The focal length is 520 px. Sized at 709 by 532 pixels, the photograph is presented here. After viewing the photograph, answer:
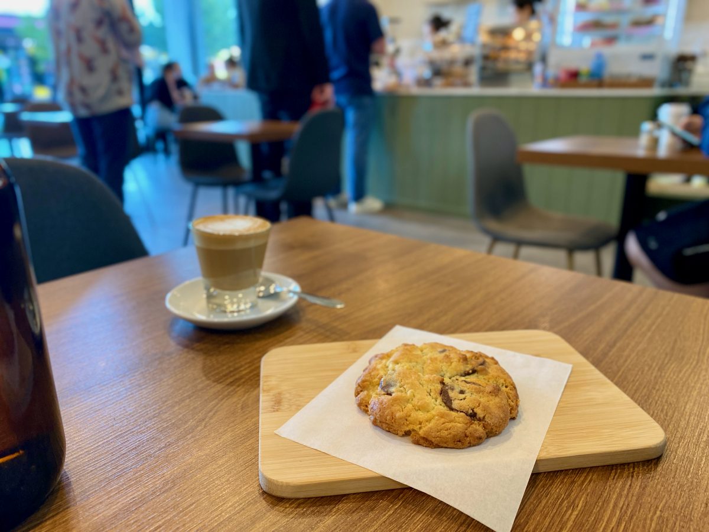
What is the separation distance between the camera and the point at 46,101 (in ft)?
15.6

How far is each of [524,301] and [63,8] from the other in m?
2.75

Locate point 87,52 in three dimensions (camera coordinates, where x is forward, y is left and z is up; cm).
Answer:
(261, 133, 106)

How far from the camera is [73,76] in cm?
259

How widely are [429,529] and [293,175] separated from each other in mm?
2402

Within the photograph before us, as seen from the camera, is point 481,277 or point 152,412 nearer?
point 152,412

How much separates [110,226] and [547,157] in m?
1.37

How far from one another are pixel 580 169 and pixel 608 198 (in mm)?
264

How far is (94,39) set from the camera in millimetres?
2600

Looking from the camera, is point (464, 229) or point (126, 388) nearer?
point (126, 388)

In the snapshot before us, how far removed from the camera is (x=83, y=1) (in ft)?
8.18

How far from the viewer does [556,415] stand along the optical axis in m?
0.43

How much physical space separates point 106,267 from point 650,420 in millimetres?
781

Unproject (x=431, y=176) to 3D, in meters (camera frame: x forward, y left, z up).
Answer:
(4.26, -0.62, 0.73)

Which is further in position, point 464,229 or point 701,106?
point 464,229

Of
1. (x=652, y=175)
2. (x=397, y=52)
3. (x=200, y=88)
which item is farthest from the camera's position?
(x=200, y=88)

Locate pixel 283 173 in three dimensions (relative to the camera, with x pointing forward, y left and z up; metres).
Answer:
(3.45, 0.46, 0.61)

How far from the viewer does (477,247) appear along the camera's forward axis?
336 cm

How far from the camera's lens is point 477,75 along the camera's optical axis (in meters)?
4.62

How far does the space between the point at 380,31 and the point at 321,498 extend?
13.3ft

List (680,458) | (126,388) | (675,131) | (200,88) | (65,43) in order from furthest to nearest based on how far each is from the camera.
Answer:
(200,88) > (65,43) > (675,131) > (126,388) > (680,458)

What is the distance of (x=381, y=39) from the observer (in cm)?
395

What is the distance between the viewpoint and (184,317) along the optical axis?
23.6 inches
